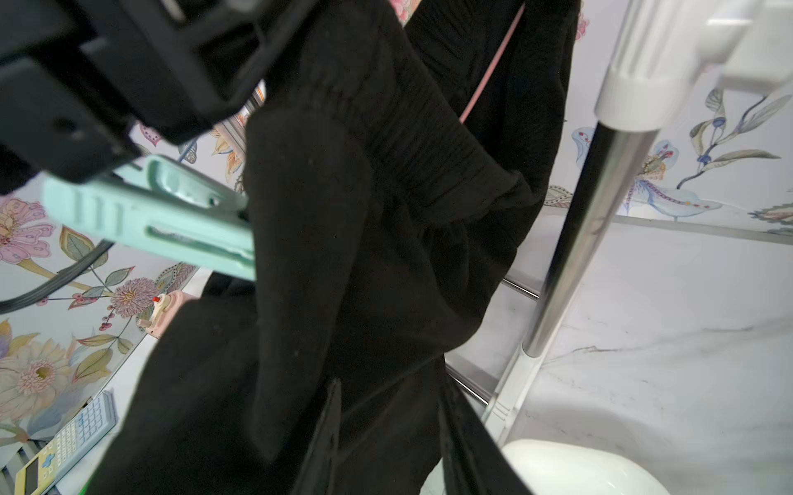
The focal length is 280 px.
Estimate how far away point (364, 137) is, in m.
0.074
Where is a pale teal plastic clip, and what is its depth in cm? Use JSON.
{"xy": [169, 212], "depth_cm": 7.2}
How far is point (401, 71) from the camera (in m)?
0.075
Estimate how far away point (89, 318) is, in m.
0.595
